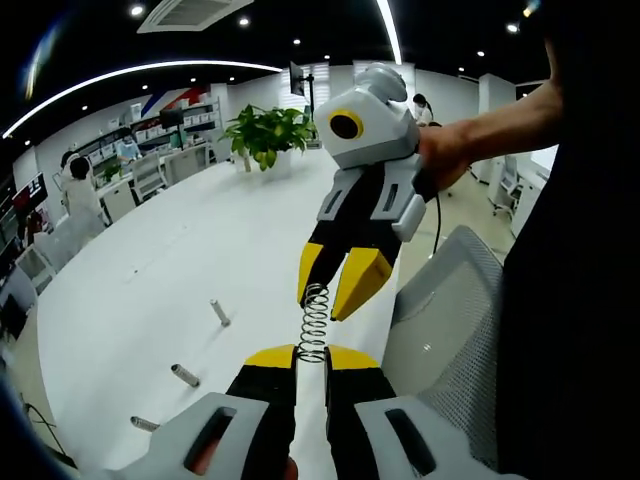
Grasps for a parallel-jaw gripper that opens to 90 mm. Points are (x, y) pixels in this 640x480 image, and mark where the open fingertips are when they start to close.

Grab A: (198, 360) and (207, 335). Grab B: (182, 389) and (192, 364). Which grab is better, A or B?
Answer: B

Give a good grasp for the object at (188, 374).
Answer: [[182, 391], [189, 362]]

